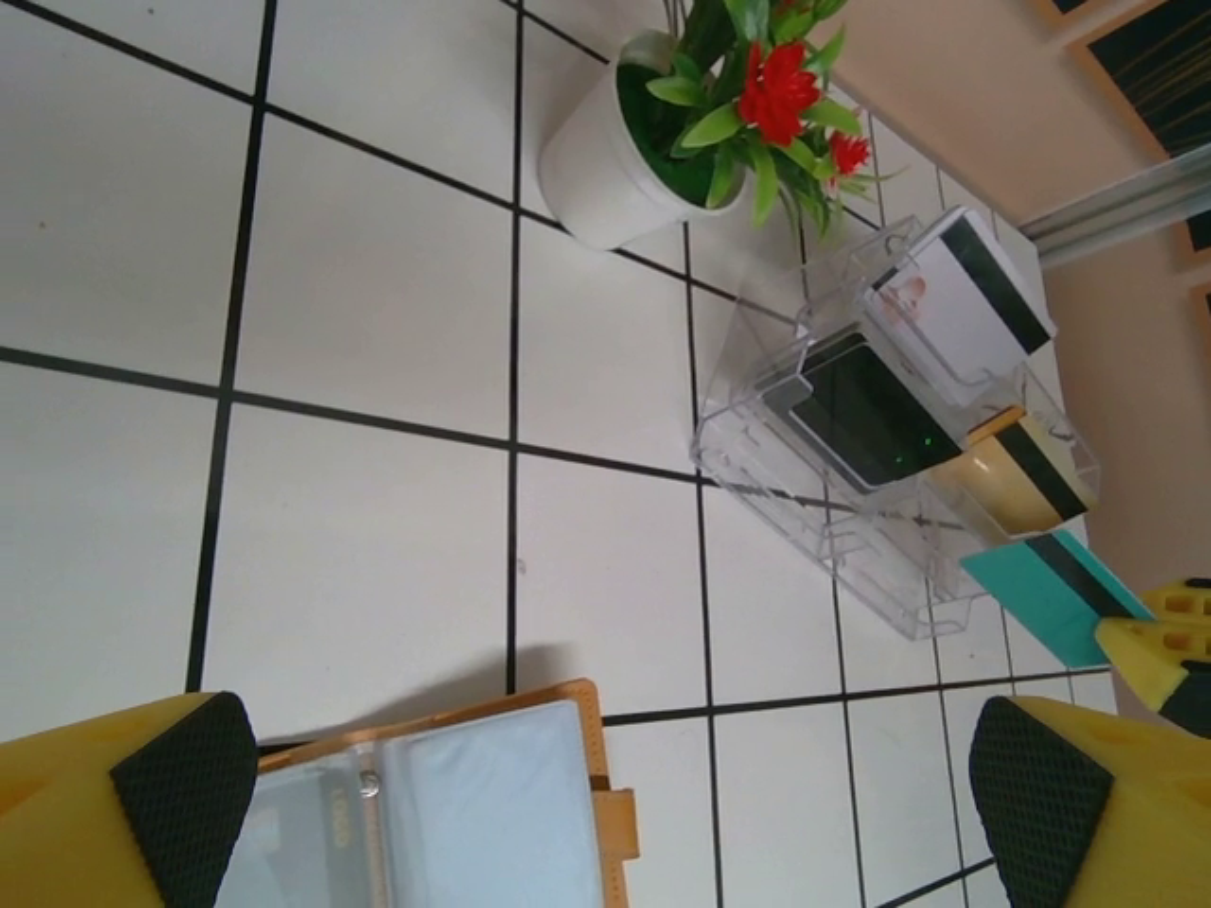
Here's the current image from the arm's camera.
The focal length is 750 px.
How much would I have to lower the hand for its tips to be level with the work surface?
152 mm

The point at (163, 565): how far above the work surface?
0 mm

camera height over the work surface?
227 mm

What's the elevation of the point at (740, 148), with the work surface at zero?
99 mm

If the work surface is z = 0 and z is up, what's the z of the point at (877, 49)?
18 mm

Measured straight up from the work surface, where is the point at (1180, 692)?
132 mm

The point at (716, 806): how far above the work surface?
0 mm

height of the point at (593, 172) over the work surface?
34 mm

